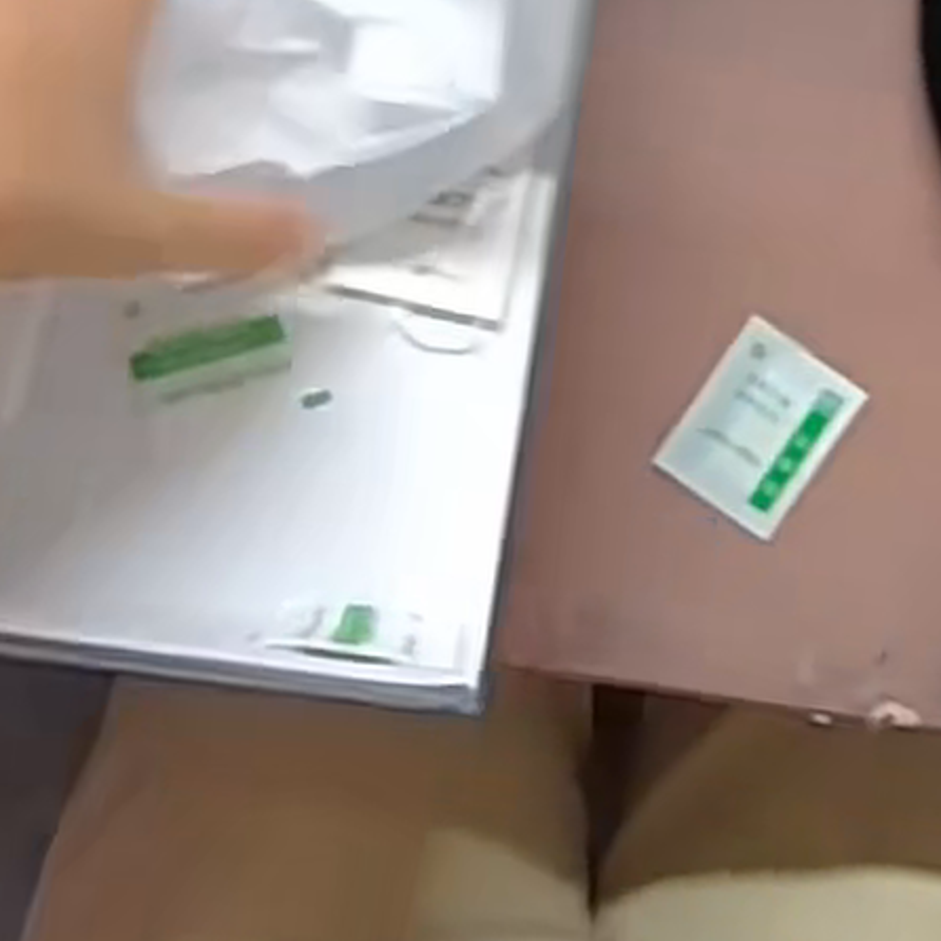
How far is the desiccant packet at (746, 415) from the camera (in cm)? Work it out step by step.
Opposite edges: (811, 352), (706, 504)
Actual span ≈ 4.6 cm
Apparent span = sqrt((811 - 706)^2 + (504 - 352)^2) = 185 px
Focal length ≈ 1690 px
Distance from the camera = focal length * actual span / apparent span = 1690 * 4.6 / 185 = 42.0 cm
